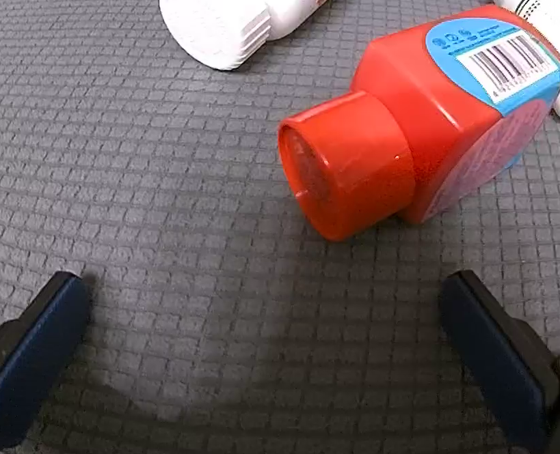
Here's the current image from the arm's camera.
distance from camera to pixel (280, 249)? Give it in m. 0.114m.
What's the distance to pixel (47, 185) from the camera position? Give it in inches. 4.7in.
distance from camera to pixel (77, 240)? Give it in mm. 112mm.
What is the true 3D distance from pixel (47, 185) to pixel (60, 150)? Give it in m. 0.014m.
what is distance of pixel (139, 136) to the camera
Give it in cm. 12.8cm.
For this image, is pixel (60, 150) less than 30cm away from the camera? Yes.
